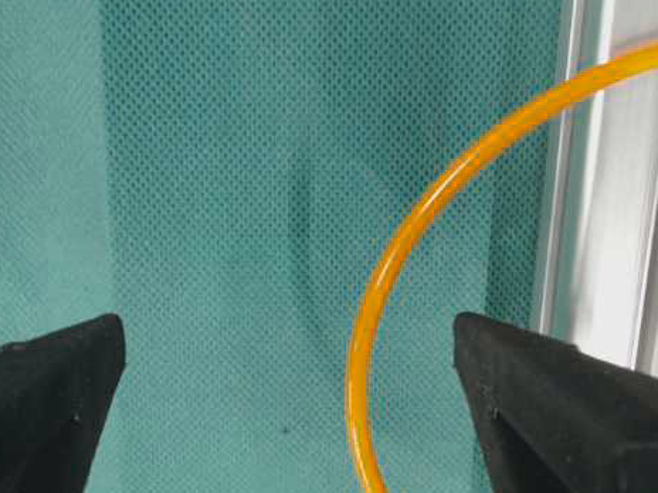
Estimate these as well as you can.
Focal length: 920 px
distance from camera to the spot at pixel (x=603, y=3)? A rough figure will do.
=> approx. 159 mm
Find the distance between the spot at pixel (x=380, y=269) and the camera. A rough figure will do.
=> approx. 172 mm
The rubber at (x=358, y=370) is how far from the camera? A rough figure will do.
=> approx. 172 mm
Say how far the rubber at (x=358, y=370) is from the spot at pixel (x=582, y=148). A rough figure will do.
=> approx. 57 mm
